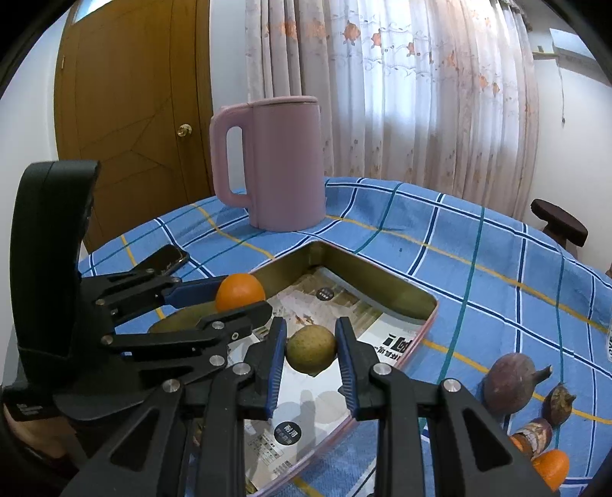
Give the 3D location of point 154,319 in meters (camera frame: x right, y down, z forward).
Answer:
(-0.171, 0.062, 0.215)

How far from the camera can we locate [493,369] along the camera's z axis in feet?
0.413

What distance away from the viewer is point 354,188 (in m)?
0.415

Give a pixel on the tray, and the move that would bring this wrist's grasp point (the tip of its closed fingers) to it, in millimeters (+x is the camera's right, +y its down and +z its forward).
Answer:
[377, 270], offset (62, -30, 81)

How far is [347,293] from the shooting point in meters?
0.244

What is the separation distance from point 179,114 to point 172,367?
1.037m

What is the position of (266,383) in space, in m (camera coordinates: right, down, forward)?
(-0.014, 0.040, 0.071)

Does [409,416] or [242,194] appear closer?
[409,416]

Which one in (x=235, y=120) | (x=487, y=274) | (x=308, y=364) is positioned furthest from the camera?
(x=235, y=120)

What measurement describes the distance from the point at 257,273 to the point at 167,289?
0.296ft

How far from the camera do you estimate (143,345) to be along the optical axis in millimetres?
83

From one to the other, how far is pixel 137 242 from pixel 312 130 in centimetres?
34.2

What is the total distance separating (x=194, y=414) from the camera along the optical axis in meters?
0.061

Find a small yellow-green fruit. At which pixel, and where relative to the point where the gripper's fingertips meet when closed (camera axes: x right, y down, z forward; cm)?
[311, 349], offset (0.0, 0.2, -2.8)

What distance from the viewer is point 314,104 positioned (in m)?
0.292

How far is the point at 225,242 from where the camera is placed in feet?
1.143

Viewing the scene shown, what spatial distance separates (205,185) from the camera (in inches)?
37.38

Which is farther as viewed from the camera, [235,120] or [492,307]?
[235,120]

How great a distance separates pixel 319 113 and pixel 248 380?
36.7 cm
